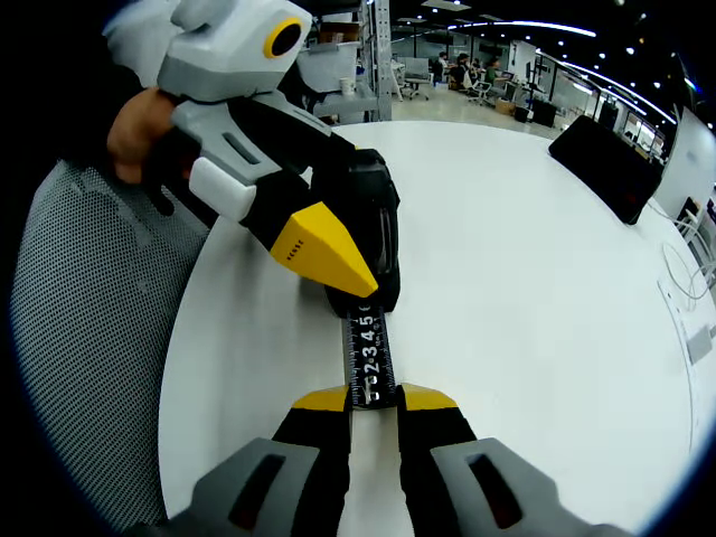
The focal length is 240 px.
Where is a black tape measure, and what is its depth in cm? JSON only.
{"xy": [371, 377], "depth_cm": 11.6}
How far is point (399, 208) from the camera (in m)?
0.217
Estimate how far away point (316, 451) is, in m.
0.053
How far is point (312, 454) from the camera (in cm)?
5.2
